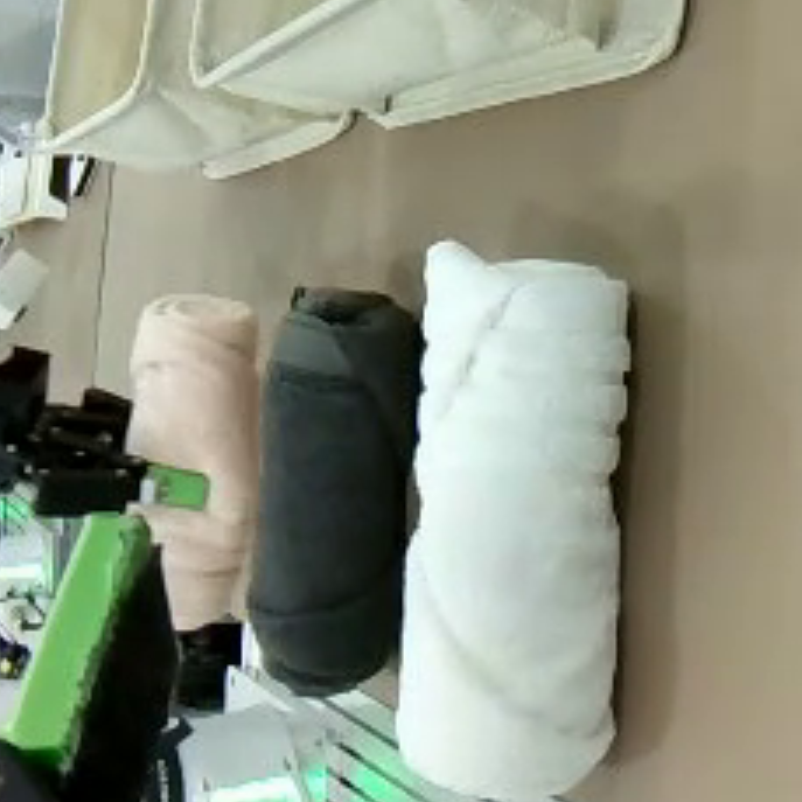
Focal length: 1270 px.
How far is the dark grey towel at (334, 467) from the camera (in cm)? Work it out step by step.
True span ≈ 21.2 cm
Edges: (317, 695), (349, 290)
Span in the image = sqrt((349 - 317)^2 + (695 - 290)^2) = 406 px
Distance from the camera = focal length * true span / span in the image = 1270 * 21.2 / 406 = 66.3 cm
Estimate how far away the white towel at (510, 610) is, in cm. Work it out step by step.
True span ≈ 20.7 cm
Edges: (501, 797), (529, 266)
Span in the image = sqrt((529 - 501)^2 + (797 - 266)^2) = 532 px
Distance from the camera = focal length * true span / span in the image = 1270 * 20.7 / 532 = 49.4 cm
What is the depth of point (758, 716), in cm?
42.4
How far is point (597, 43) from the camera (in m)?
0.506
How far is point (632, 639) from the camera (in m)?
0.488
